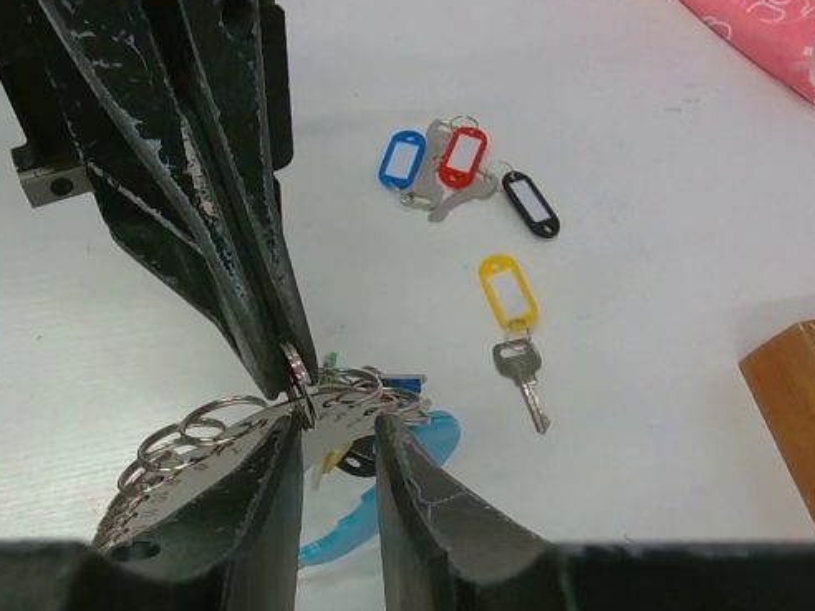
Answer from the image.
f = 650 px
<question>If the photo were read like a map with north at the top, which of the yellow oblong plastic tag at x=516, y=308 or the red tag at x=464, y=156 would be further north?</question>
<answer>The red tag.</answer>
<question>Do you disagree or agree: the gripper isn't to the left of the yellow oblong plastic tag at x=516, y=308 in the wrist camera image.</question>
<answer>Disagree.</answer>
